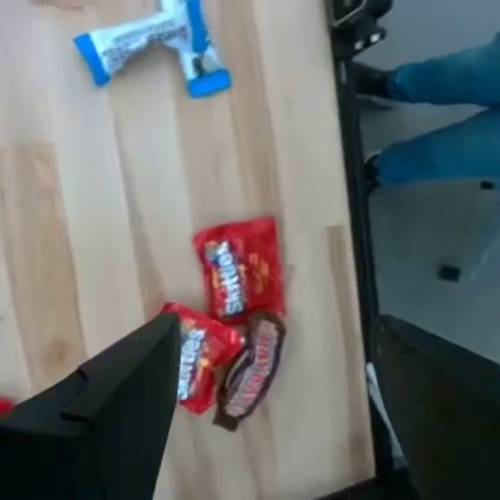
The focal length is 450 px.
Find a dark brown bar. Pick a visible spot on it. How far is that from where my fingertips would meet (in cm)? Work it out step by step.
Where the fingertips would meet: at (279, 333), depth ≈ 11.0 cm
Dark brown bar: at (254, 374), depth ≈ 33.9 cm
Forward = object depth − fingertip depth = 33.9 − 11.0 = 22.9 cm
Right of the fingertips ≈ 0.3 cm
Down from the fingertips ≈ 7.1 cm
Straight-line distance = √(forward² + right² + down²) = √(22.9² + 0.3² + 7.1²) = 24.0 cm
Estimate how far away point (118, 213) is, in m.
0.331
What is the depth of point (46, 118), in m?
0.311
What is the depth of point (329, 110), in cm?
38.3
